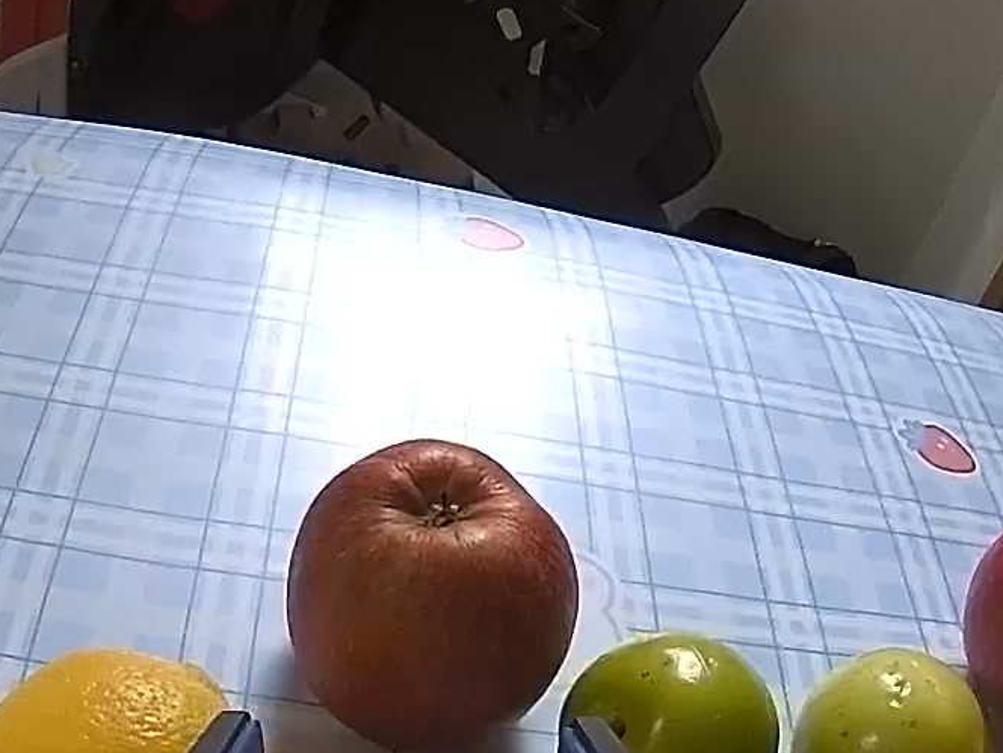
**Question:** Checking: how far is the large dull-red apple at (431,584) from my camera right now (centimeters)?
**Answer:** 23.0cm or so.

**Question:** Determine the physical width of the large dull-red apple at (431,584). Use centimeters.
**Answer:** Best guess: 6.4cm.

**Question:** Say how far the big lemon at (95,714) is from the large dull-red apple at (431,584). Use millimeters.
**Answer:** Somewhere around 75mm.

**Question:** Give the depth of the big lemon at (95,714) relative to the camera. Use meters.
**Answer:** Its depth is about 0.186m.

